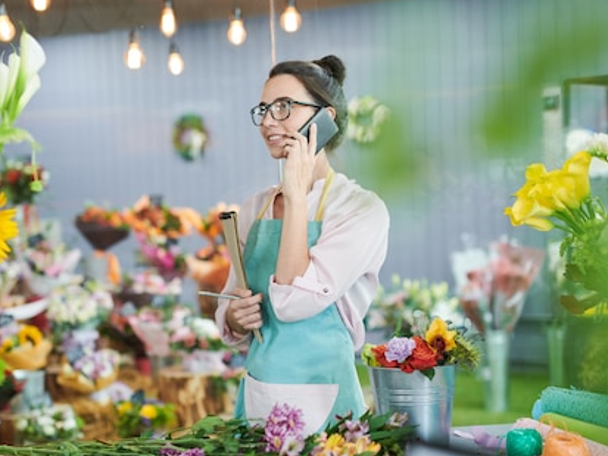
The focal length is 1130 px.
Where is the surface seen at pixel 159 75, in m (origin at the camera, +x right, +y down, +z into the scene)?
(-0.86, -0.91, 6.72)

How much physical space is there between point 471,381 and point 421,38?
1993 mm

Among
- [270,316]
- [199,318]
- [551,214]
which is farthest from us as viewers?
[199,318]

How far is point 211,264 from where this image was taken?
591 centimetres

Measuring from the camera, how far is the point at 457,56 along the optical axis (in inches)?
258

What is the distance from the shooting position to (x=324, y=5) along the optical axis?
21.2ft

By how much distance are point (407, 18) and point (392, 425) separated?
195 inches

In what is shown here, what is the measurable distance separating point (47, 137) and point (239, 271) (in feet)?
14.4

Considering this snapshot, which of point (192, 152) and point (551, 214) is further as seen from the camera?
point (192, 152)

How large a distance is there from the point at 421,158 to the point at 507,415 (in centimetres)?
153

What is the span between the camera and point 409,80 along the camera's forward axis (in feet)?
21.7

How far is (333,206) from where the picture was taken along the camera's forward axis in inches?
106

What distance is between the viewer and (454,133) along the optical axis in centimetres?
656

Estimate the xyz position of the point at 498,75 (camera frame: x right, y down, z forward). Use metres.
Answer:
(1.10, -0.86, 6.44)

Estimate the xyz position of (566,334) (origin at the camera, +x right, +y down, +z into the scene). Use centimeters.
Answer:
(139, 57, 606)

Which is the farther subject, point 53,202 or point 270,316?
point 53,202

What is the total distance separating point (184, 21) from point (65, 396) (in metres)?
2.35

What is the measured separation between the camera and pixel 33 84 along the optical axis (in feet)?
5.75

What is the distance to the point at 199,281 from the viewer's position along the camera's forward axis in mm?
5906

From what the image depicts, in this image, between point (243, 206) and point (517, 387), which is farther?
point (517, 387)

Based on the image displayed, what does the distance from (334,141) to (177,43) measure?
12.7 feet

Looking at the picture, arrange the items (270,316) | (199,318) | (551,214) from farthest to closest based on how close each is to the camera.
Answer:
(199,318), (270,316), (551,214)

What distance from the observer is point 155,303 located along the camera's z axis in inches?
234
